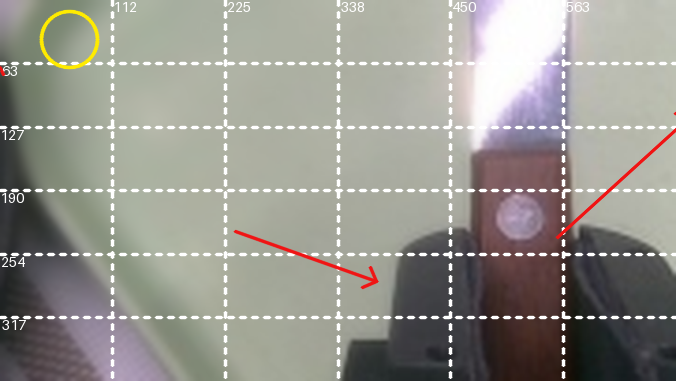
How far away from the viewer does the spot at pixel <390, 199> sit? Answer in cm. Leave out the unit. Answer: 17.0
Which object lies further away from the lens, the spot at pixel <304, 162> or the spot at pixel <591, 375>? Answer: spot at pixel <304, 162>
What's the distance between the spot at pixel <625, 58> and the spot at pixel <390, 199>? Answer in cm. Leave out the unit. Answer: 6.2
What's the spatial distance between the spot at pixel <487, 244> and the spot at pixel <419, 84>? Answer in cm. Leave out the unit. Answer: 9.2
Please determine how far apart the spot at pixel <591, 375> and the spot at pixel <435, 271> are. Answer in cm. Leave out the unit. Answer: 2.0
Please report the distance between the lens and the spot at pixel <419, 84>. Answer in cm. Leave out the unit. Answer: 17.9
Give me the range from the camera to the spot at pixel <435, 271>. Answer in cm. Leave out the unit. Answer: 8.9
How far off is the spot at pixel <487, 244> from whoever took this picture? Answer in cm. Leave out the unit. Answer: 9.2
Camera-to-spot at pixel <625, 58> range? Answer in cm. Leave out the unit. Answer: 17.7
